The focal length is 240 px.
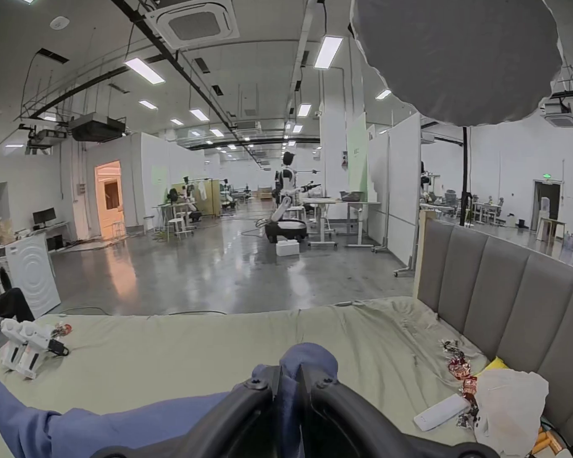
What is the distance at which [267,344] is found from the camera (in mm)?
682

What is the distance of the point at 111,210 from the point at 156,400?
7.43 metres

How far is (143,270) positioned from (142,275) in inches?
7.56

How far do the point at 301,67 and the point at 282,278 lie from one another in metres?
5.64

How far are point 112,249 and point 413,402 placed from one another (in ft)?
18.74

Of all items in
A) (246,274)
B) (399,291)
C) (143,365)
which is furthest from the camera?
(246,274)

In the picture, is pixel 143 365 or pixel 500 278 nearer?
pixel 500 278

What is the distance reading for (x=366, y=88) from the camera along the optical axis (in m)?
5.80

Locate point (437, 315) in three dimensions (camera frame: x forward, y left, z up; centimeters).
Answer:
(73.2, -56.6, -30.5)

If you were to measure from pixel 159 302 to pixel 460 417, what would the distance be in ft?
7.95

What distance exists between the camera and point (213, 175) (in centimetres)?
690.8

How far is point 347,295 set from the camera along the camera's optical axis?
2.01 meters

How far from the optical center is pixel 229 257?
337.7cm

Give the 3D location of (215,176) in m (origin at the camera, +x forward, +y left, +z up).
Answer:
(6.911, 2.106, 1.593)

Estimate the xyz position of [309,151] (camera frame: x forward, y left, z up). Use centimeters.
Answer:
(681.1, -66.1, 228.2)

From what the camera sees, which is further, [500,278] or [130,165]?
[130,165]

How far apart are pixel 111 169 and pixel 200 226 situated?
3455 millimetres

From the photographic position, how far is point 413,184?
2.29 meters

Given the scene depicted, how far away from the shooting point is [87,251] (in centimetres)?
445.0

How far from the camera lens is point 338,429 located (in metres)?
0.05

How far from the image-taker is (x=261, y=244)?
13.088ft

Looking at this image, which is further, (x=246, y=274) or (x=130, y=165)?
(x=130, y=165)

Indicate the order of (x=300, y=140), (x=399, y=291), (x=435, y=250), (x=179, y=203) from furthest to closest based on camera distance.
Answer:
(x=300, y=140)
(x=179, y=203)
(x=399, y=291)
(x=435, y=250)
